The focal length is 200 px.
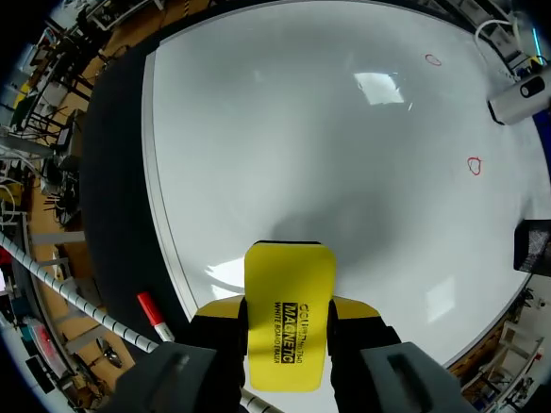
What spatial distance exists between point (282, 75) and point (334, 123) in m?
0.072

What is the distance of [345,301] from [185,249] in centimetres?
13.6

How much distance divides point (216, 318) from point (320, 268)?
0.055m

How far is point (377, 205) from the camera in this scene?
0.495 feet

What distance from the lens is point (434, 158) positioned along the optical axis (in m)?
0.148

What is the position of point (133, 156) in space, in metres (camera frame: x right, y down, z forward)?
(-0.156, -0.055, 0.172)

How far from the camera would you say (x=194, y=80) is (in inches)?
6.77

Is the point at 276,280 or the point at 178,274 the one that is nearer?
the point at 276,280

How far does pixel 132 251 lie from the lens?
0.169m

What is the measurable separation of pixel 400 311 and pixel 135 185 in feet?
0.965

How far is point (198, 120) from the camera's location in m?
0.167

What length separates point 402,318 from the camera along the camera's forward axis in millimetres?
142

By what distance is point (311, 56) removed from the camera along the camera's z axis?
16.4cm

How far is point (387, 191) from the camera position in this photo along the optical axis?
15.1 cm

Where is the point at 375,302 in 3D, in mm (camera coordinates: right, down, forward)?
(88, 85, 145)

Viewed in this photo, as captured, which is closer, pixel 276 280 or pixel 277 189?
pixel 276 280

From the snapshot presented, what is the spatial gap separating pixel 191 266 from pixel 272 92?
0.568 ft

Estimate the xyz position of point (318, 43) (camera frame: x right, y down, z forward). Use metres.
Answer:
(0.044, -0.185, 0.165)

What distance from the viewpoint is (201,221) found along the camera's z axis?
16.1cm

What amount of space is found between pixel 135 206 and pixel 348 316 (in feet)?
0.683
